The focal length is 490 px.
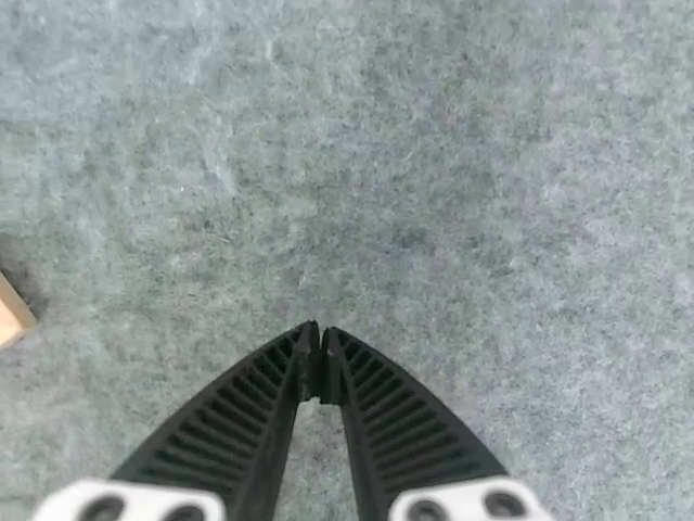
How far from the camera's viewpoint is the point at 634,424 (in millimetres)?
174

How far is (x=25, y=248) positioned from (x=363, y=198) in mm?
107

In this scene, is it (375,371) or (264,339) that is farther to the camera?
(264,339)

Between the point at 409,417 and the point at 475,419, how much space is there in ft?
0.274

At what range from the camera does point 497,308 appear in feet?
0.554

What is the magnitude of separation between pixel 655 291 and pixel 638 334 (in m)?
0.017

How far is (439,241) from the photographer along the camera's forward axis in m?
0.167

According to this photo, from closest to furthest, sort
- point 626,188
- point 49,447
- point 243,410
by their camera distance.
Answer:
point 243,410, point 49,447, point 626,188

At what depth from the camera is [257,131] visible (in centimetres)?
15.9

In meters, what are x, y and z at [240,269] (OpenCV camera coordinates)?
(-0.033, 0.005, 0.159)

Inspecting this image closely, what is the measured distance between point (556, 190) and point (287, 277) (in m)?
0.097

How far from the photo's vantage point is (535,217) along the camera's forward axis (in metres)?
0.170

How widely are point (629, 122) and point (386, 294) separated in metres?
0.105

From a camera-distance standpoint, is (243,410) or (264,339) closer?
(243,410)

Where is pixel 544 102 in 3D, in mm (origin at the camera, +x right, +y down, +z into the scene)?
(70, -52, 170)

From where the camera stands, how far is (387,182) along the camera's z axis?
0.539ft

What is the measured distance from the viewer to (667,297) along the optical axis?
6.91 inches

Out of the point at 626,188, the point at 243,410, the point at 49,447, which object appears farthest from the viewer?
the point at 626,188

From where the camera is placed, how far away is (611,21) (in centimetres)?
17.2

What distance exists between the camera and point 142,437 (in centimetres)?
15.6

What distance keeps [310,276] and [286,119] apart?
5.1 centimetres

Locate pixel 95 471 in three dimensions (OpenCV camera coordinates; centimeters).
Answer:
(-7.7, 6.7, 15.3)
